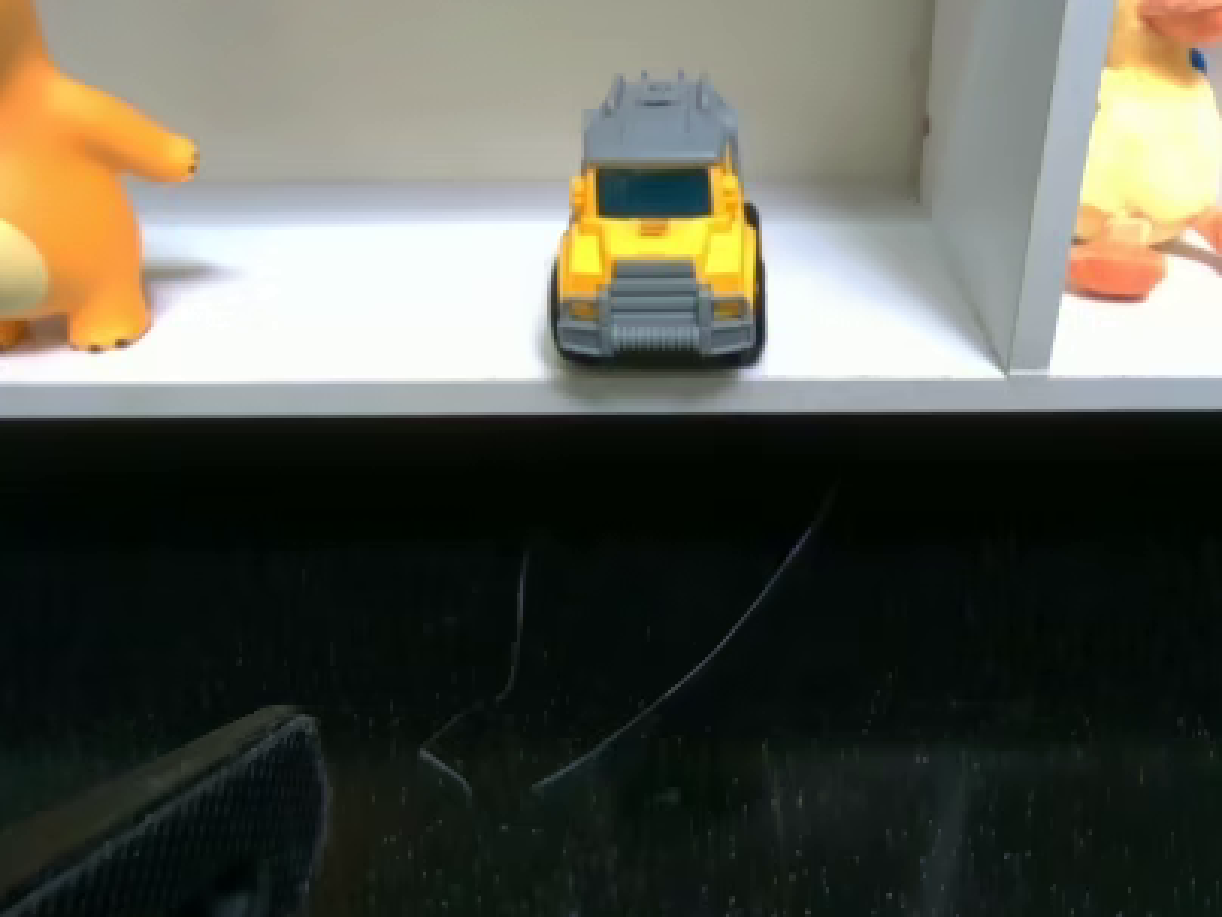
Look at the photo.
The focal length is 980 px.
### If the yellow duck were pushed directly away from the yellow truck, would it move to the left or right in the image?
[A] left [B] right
[B] right

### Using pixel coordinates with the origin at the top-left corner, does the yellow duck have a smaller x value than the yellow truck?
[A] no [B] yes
[A] no

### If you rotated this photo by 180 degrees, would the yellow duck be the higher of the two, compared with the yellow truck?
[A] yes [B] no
[B] no

